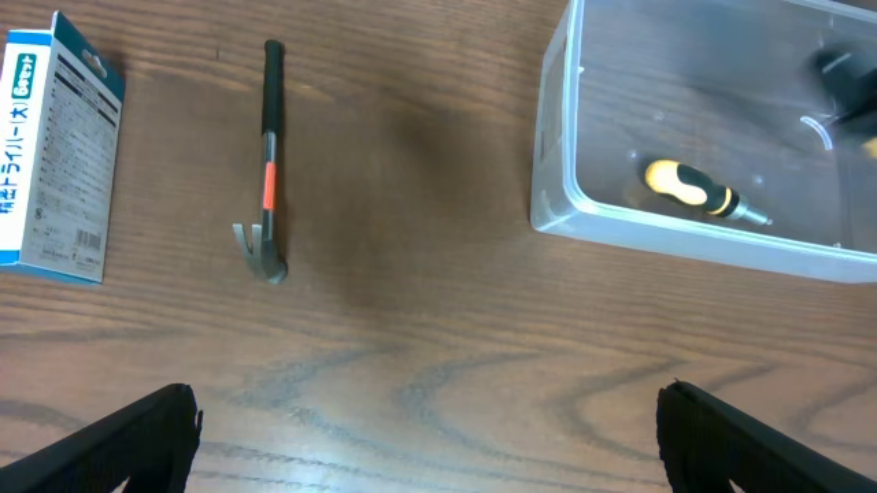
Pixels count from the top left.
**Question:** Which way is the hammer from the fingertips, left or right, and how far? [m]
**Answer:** left: 0.121

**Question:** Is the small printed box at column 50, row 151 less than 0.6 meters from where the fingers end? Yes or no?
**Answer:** yes

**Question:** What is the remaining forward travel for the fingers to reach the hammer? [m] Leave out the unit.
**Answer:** 0.242

